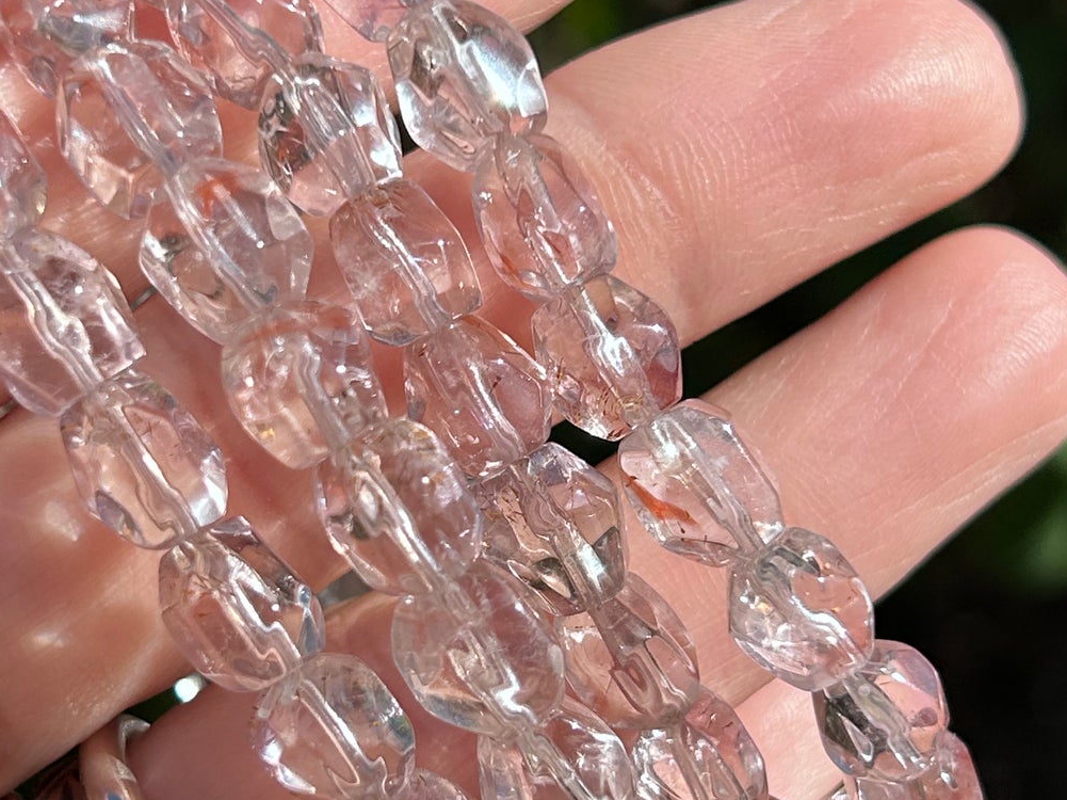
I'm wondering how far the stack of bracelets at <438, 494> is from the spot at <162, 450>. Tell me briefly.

roughly 0.7 inches

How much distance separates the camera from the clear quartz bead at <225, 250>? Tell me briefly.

7.0 inches or so.

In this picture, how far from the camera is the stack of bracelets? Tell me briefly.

6.9 inches from the camera.

